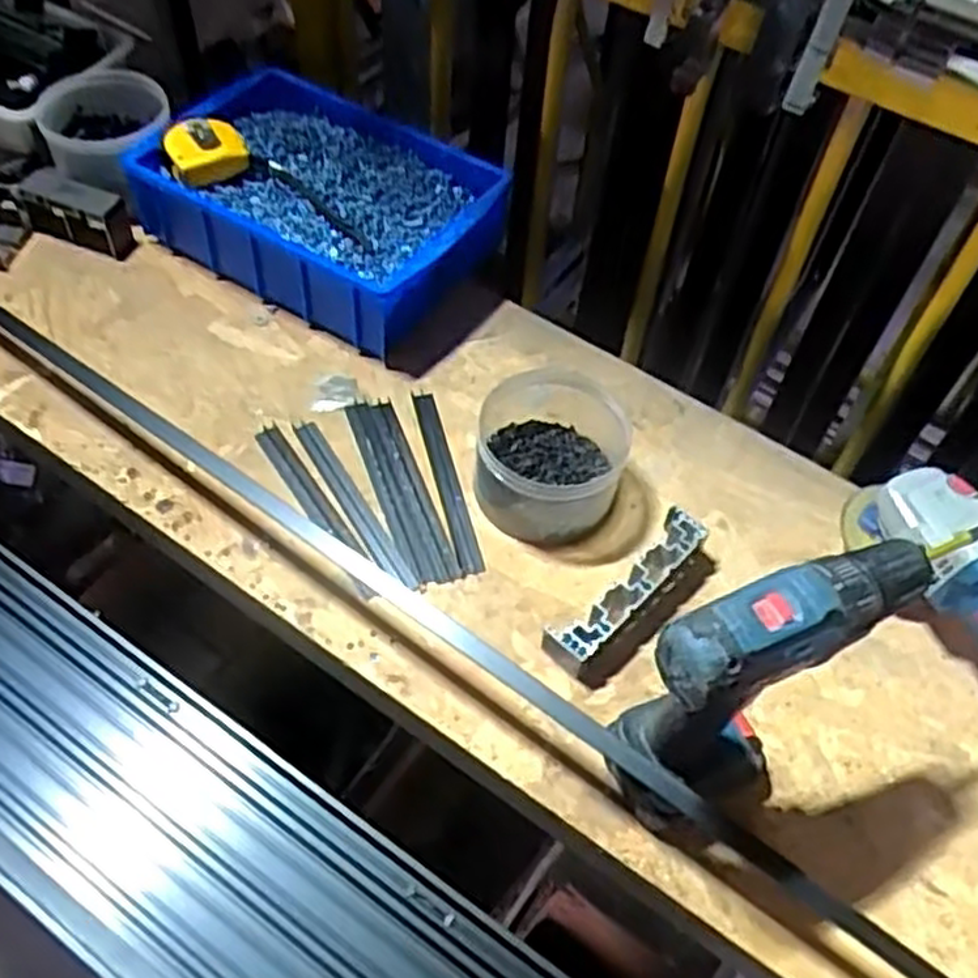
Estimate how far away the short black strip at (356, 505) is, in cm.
72.9
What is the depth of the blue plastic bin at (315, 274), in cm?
84.4
